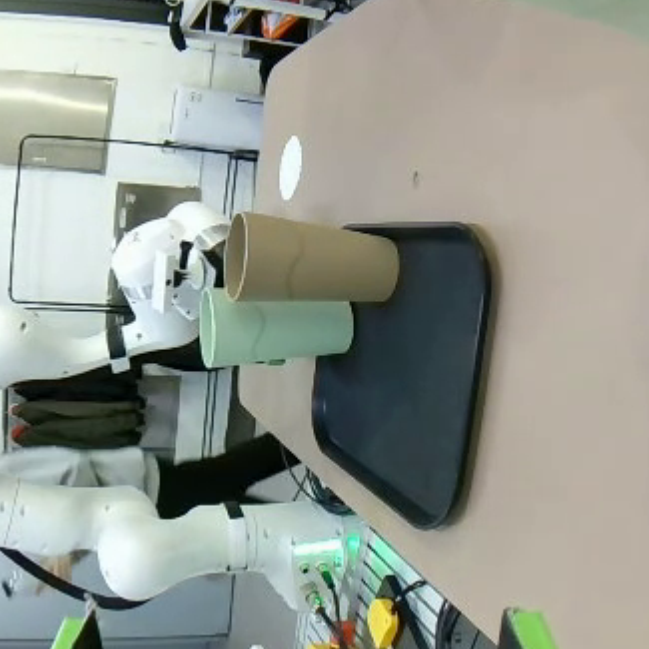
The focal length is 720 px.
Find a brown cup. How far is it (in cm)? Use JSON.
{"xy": [276, 256], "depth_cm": 63.6}
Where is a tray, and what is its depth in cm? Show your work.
Position in the image: (392, 400)
Endpoints: (378, 496), (426, 225)
Size in pixels = √((426 − 378)² + (496 − 225)²) = 275 px
True size ≈ 26.4 cm
Distance = focal length × true size ÷ size in pixels = 720 × 26.4 ÷ 275 = 69.1 cm
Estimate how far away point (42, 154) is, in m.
3.96
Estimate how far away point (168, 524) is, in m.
1.08
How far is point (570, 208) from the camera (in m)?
0.45
